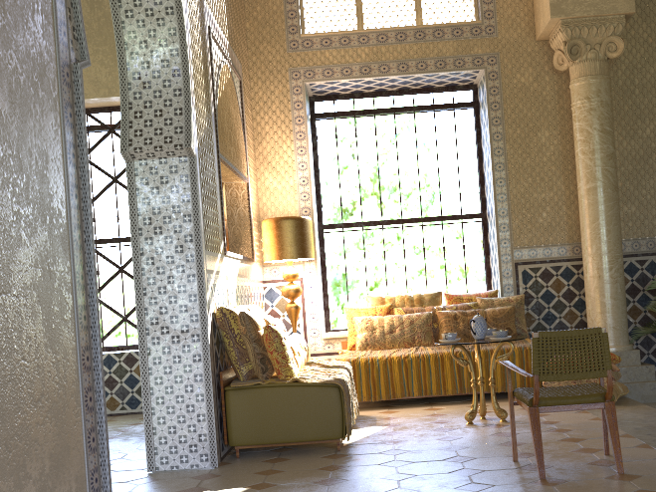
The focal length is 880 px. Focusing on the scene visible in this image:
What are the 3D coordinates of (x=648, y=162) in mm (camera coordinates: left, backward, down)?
(-4964, -13563, -1286)

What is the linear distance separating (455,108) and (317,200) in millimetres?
2772

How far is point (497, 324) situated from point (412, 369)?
1524 millimetres

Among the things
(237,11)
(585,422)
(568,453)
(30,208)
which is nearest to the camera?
(30,208)

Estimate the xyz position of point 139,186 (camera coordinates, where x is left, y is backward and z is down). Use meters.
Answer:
(1.86, -8.86, -0.58)

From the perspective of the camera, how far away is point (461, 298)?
13.4m

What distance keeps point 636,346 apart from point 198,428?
25.2ft

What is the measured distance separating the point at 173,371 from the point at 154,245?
1.27 meters

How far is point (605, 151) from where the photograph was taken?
41.7 feet

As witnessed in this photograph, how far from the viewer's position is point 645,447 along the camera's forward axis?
26.4 feet

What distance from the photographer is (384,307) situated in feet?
43.5

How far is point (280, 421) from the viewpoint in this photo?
29.6ft

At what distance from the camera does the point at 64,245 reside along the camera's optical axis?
495cm

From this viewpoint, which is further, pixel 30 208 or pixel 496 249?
pixel 496 249

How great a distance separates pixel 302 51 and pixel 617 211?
5.40 meters

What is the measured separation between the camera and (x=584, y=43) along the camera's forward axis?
1274 centimetres

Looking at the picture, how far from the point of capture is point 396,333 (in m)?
12.8

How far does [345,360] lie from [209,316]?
3.75 metres

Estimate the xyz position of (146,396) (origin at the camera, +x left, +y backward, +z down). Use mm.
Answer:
(1791, -8725, 1494)

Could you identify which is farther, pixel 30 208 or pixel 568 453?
pixel 568 453

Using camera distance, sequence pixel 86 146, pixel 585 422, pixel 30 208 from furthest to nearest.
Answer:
pixel 585 422 → pixel 86 146 → pixel 30 208

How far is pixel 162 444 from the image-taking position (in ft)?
28.6

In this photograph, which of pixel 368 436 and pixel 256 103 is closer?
pixel 368 436
